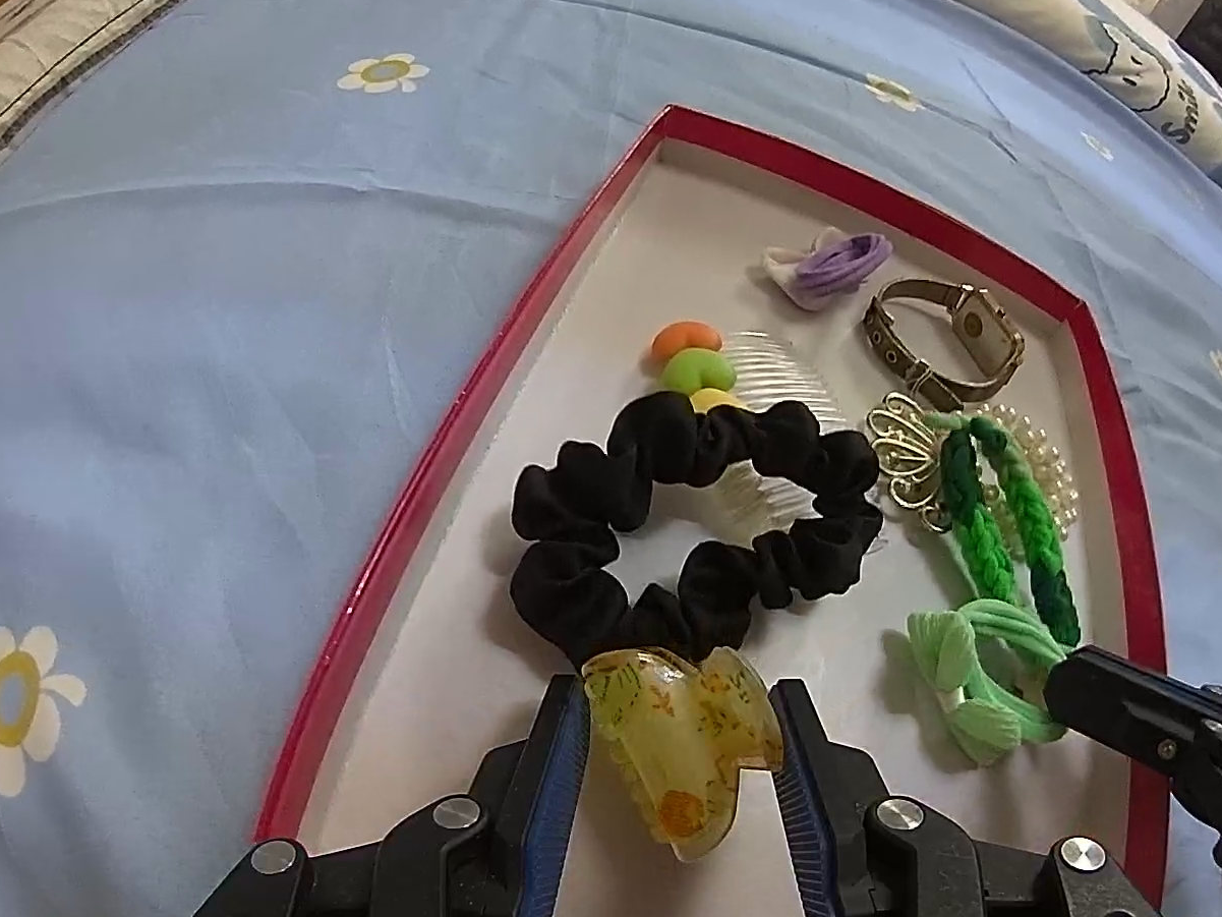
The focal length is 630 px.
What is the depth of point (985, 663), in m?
0.154
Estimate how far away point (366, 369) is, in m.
0.157
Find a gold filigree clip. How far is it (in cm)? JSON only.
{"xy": [899, 448], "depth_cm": 18.6}
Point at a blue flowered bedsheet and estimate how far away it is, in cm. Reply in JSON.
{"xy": [197, 326], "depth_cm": 14.7}
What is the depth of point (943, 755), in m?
0.149
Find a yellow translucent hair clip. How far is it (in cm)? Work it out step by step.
Position in the image: (681, 753)
Opposite edges: (619, 775), (763, 685)
Apparent size = sqrt((763 - 619)^2 + (775 - 685)^2) = 170 px
True size ≈ 3.2 cm
Depth = focal length * true size / apparent size = 630 * 3.2 / 170 = 11.9 cm
